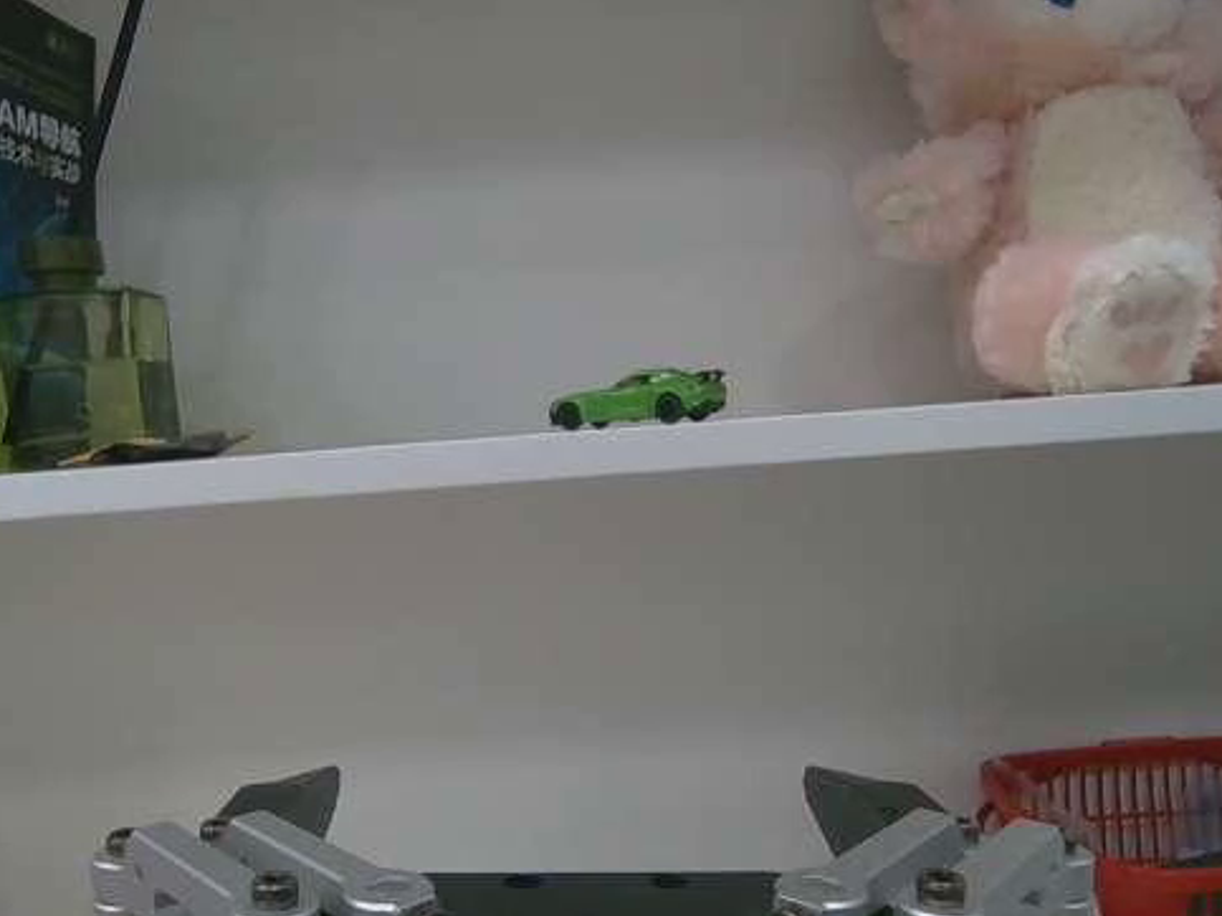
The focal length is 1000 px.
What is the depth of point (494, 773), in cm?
66.1
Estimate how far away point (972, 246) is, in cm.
50.5
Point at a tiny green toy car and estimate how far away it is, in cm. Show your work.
Pixel: (643, 398)
Opposite edges: (552, 404), (726, 392)
Size in the image = √((726 − 552)² + (404 − 392)²) = 174 px
Real size ≈ 7.8 cm
Distance from the camera = focal length × real size ÷ size in the image = 1000 × 7.8 ÷ 174 = 44.8 cm
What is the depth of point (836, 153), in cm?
60.6
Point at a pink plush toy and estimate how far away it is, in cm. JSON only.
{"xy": [1114, 165], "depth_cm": 47.8}
